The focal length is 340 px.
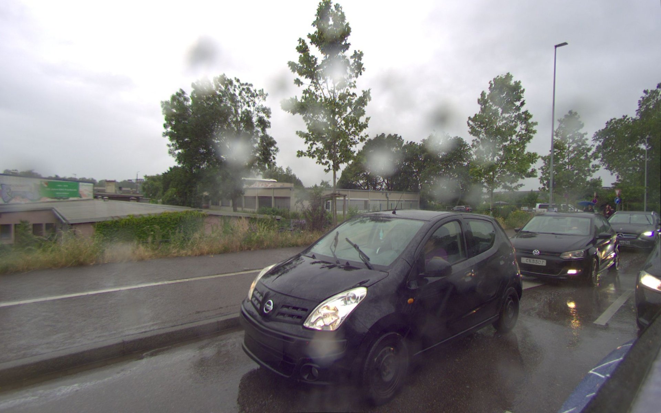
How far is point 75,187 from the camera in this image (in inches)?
1825

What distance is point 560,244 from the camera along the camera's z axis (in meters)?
6.71

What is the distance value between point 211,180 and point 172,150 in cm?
653

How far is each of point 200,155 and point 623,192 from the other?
46814 mm

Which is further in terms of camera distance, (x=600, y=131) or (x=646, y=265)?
(x=600, y=131)

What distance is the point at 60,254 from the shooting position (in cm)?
655

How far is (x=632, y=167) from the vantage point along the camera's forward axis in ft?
155

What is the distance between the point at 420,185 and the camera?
73.1 meters

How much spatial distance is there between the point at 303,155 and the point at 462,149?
57008mm

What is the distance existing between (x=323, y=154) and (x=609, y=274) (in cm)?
969

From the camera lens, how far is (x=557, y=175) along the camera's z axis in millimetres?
27490

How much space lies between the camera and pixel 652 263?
4067 mm

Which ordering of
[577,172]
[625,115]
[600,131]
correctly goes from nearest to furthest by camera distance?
[577,172], [625,115], [600,131]

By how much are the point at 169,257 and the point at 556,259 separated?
801 cm

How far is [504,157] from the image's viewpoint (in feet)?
63.5

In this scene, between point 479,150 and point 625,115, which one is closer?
point 479,150

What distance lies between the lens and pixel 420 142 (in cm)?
7200

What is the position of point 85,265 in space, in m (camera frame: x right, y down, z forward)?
(-4.69, 1.18, 6.66)

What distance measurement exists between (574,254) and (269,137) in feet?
109

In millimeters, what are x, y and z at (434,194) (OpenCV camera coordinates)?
(19627, -1428, 62049)

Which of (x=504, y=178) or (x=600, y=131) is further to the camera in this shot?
(x=600, y=131)

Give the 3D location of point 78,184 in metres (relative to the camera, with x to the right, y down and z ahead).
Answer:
(-33.78, -2.32, 46.59)

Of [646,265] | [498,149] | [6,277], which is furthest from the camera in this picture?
[498,149]
